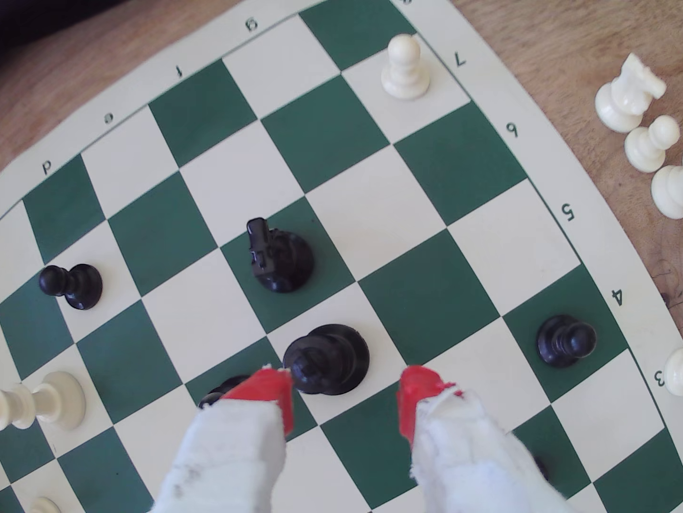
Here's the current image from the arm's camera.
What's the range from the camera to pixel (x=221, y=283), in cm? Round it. 21 centimetres
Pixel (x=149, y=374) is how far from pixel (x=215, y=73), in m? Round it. 0.12 metres
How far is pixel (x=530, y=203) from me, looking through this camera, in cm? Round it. 20 centimetres
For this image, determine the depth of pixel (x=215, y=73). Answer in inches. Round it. 9 inches
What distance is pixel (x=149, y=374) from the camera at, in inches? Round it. 8 inches
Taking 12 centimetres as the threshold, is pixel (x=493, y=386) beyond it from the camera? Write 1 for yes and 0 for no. 1
